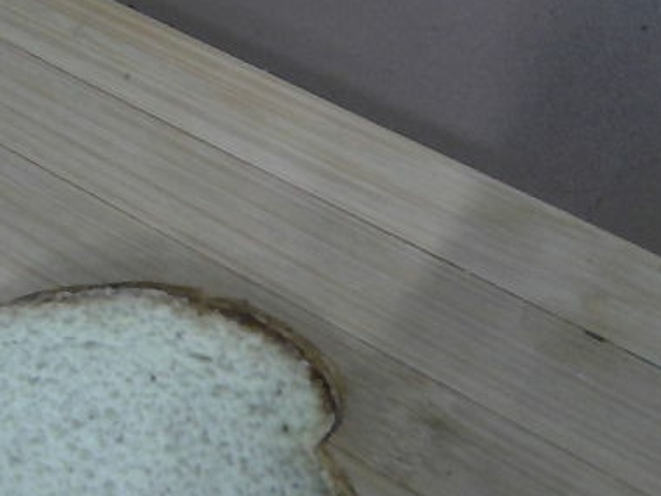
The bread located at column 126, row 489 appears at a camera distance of 0.17 m.
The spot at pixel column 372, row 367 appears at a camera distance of 0.17 m.
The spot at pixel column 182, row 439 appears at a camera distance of 0.17 m.
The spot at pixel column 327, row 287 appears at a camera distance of 0.17 m.
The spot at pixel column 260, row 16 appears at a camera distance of 0.19 m.
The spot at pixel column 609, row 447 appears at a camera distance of 0.16 m.
